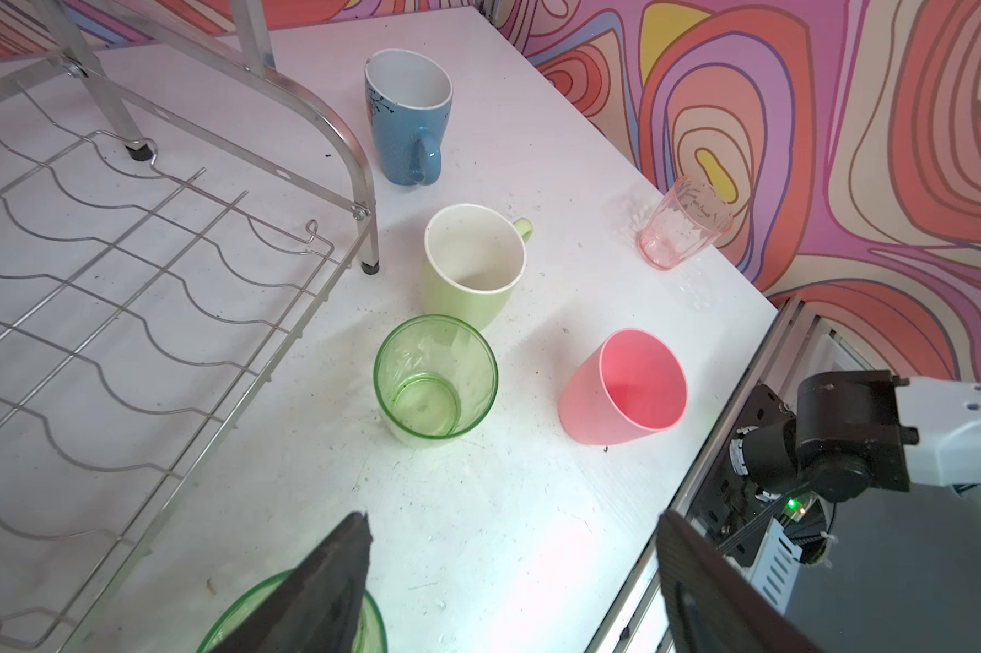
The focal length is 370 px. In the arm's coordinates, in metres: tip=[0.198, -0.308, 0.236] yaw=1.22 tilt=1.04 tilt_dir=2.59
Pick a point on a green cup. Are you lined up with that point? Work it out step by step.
Green cup: pixel (434, 365)
Spot straight below the gripper: (414, 555)
Gap right in the image ≈ -0.002 m
Gap up in the image ≈ 0.136 m
Image right, in the arm's axes = (cos(yaw), sin(yaw)) = (cos(1.22), sin(1.22)) = (0.344, 0.939)
Image up, in the arm's axes = (-sin(yaw), cos(yaw)) = (-0.939, 0.344)
Move = gap right × image right + gap up × image up = -0.002 × (0.344, 0.939) + 0.136 × (-0.939, 0.344) = (-0.128, 0.045) m
New position = tip + move = (0.198, -0.308) + (-0.128, 0.045) = (0.070, -0.263) m
Length of the move = √((-0.128)² + 0.045²) = 0.136 m
Lined up (within 0.02 m)? 0.136 ≥ 0.02, so no
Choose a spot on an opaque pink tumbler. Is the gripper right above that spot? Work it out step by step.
Opaque pink tumbler: pixel (643, 373)
Spot straight below the gripper: (414, 555)
Gap right in the image ≈ 0.178 m
Gap up in the image ≈ 0.132 m
Image right, in the arm's axes = (cos(yaw), sin(yaw)) = (cos(1.22), sin(1.22)) = (0.344, 0.939)
Image up, in the arm's axes = (-sin(yaw), cos(yaw)) = (-0.939, 0.344)
Move = gap right × image right + gap up × image up = 0.178 × (0.344, 0.939) + 0.132 × (-0.939, 0.344) = (-0.063, 0.213) m
New position = tip + move = (0.198, -0.308) + (-0.063, 0.213) = (0.135, -0.095) m
Length of the move = √((-0.063)² + 0.213²) = 0.222 m
Lined up (within 0.02 m)? 0.222 ≥ 0.02, so no
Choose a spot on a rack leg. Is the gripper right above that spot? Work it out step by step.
Rack leg: pixel (74, 49)
Spot straight below the gripper: (414, 555)
Gap right in the image ≈ -0.288 m
Gap up in the image ≈ 0.296 m
Image right, in the arm's axes = (cos(yaw), sin(yaw)) = (cos(1.22), sin(1.22)) = (0.344, 0.939)
Image up, in the arm's axes = (-sin(yaw), cos(yaw)) = (-0.939, 0.344)
Move = gap right × image right + gap up × image up = -0.288 × (0.344, 0.939) + 0.296 × (-0.939, 0.344) = (-0.377, -0.169) m
New position = tip + move = (0.198, -0.308) + (-0.377, -0.169) = (-0.179, -0.477) m
Length of the move = √((-0.377)² + (-0.169)²) = 0.413 m
Lined up (within 0.02 m)? 0.413 ≥ 0.02, so no
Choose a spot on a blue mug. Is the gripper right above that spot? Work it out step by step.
Blue mug: pixel (408, 83)
Spot straight below the gripper: (414, 555)
Gap right in the image ≈ -0.066 m
Gap up in the image ≈ 0.400 m
Image right, in the arm's axes = (cos(yaw), sin(yaw)) = (cos(1.22), sin(1.22)) = (0.344, 0.939)
Image up, in the arm's axes = (-sin(yaw), cos(yaw)) = (-0.939, 0.344)
Move = gap right × image right + gap up × image up = -0.066 × (0.344, 0.939) + 0.400 × (-0.939, 0.344) = (-0.398, 0.076) m
New position = tip + move = (0.198, -0.308) + (-0.398, 0.076) = (-0.200, -0.232) m
Length of the move = √((-0.398)² + 0.076²) = 0.405 m
Lined up (within 0.02 m)? 0.405 ≥ 0.02, so no
